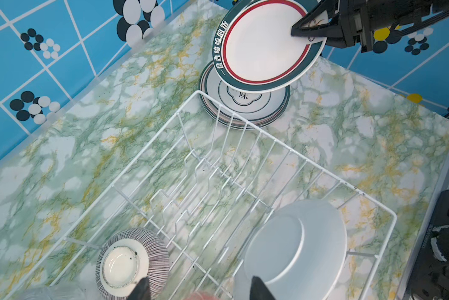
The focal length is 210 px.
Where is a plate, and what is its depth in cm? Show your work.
Pixel: (262, 58)
Edges: (213, 41), (325, 41)
Apparent size = 325 - 213 = 112 px
Actual size ≈ 18.1 cm
Depth = focal length · actual size / apparent size = 210 · 18.1 / 112 = 33.9 cm
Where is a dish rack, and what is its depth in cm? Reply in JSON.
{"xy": [208, 180], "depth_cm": 41.9}
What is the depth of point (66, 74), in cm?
49.6
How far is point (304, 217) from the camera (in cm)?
27.0
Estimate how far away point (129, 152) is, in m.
0.449
